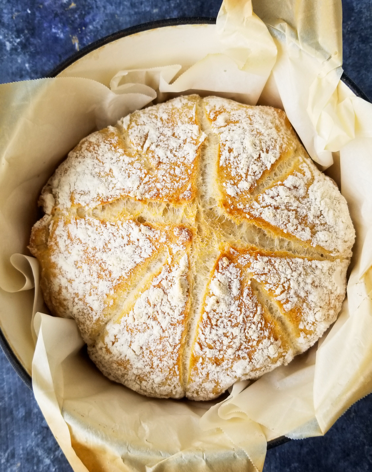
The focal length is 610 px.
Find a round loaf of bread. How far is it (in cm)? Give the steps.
Location: (192, 246)
Edge pixels: (32, 253), (353, 238)
Span in the image = √((353 − 32)² + (253 − 238)²) = 321 px
True span ≈ 21.5 cm
Distance = focal length × true span ÷ span in the image = 610 × 21.5 ÷ 321 = 40.9 cm
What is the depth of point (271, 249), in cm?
40.6
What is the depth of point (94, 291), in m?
0.409
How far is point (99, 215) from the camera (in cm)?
41.2
